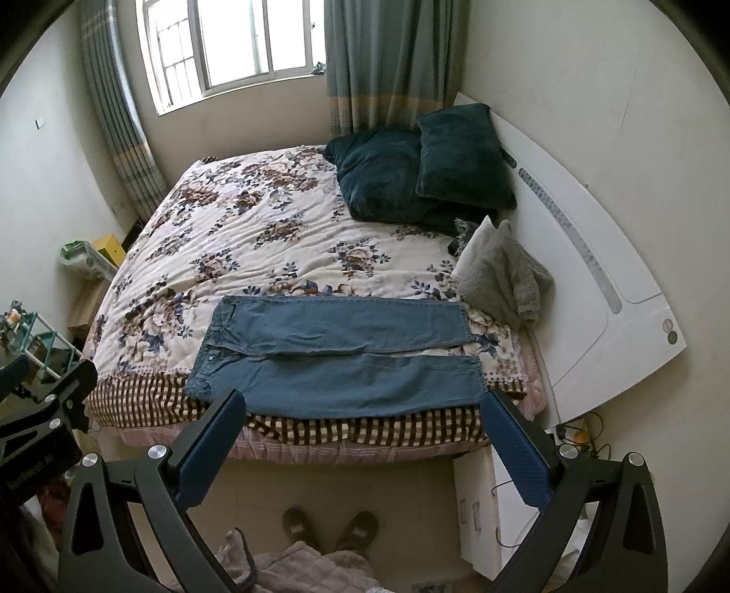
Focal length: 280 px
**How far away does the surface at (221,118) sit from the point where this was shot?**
~1576 mm

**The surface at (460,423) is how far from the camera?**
~699 mm

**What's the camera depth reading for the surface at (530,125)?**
~833 mm

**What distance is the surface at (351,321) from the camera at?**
~879 mm

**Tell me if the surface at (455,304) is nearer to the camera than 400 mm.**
nope

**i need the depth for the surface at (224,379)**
~726 mm

